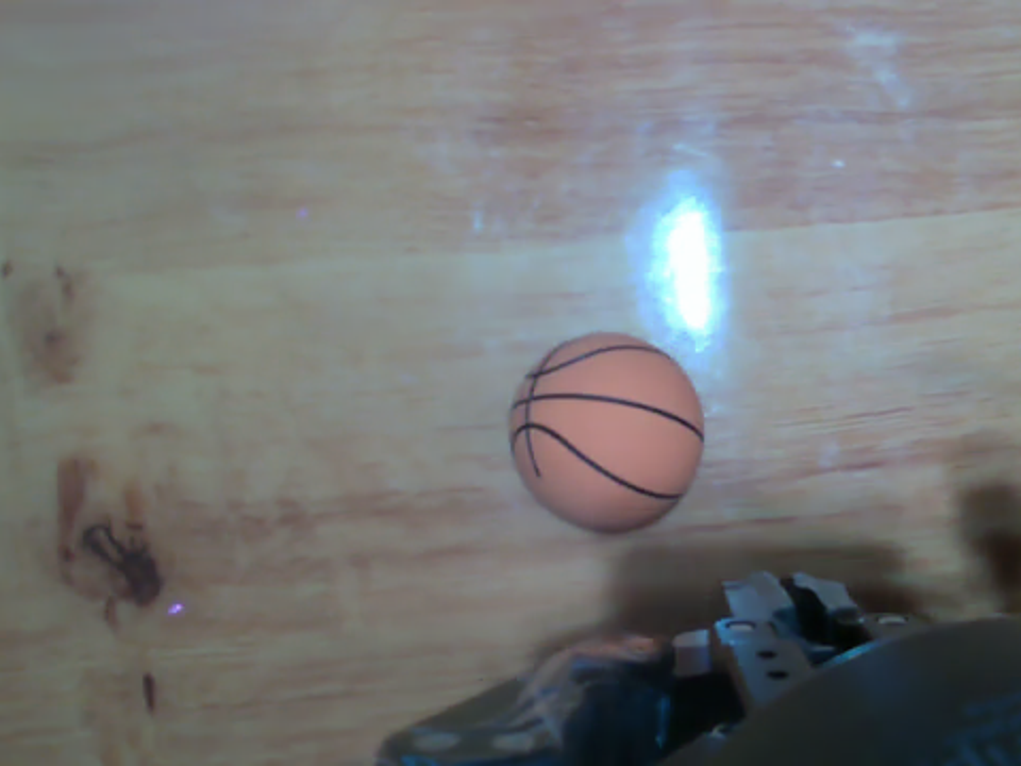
Prompt: 2.6 centimeters of clearance, enough for the basketball at 609,424? Return a boolean.
Response: False

